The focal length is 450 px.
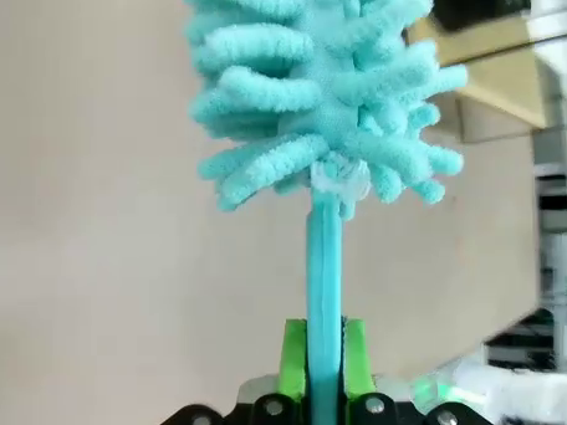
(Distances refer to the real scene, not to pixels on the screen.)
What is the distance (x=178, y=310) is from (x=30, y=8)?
31.4 cm

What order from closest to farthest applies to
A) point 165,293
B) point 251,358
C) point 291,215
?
point 165,293, point 251,358, point 291,215

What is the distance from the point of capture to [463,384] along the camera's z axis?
3.050 feet

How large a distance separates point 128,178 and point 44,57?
13.5 centimetres

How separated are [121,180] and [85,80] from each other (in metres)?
0.098

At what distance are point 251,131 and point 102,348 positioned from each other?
1.047 ft

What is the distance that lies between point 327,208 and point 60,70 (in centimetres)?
33.5

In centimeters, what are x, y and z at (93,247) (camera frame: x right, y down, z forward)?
(-16.4, 3.0, 36.6)

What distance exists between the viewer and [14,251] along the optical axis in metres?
0.321

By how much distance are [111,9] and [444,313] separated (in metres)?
0.650

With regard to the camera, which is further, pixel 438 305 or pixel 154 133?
pixel 438 305

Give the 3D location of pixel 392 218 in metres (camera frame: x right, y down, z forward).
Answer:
(0.154, 0.008, 0.626)

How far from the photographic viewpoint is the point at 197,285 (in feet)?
1.404

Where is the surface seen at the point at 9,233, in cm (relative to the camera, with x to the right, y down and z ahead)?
(-22.3, 1.5, 32.0)

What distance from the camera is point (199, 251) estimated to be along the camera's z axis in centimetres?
43.3

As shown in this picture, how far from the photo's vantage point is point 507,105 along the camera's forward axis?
54.7 cm

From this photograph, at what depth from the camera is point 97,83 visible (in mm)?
373

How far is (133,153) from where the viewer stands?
394 mm

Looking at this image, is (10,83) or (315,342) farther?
(10,83)

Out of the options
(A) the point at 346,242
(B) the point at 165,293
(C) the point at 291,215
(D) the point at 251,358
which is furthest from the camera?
(A) the point at 346,242

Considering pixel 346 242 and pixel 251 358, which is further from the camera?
pixel 346 242

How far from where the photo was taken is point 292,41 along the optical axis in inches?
4.09

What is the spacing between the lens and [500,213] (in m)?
0.867
